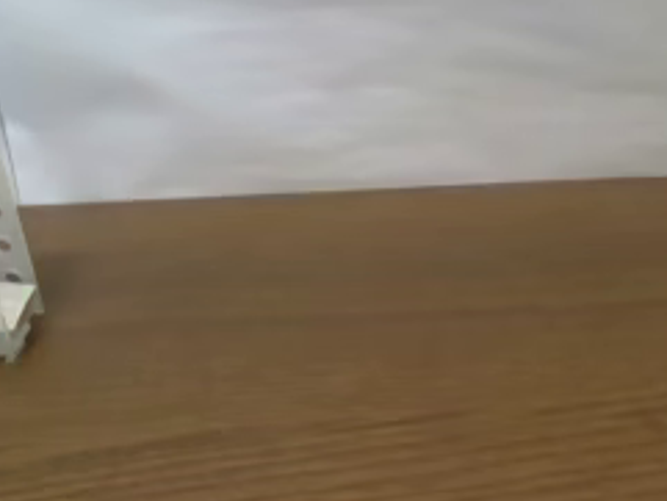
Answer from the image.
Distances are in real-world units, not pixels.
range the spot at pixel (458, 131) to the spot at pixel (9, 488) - 37.2 cm.
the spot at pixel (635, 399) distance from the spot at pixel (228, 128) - 33.9 cm.
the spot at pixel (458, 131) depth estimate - 63.1 cm.
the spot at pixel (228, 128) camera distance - 63.0 cm.
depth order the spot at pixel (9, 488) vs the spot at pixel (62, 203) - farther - The spot at pixel (62, 203).
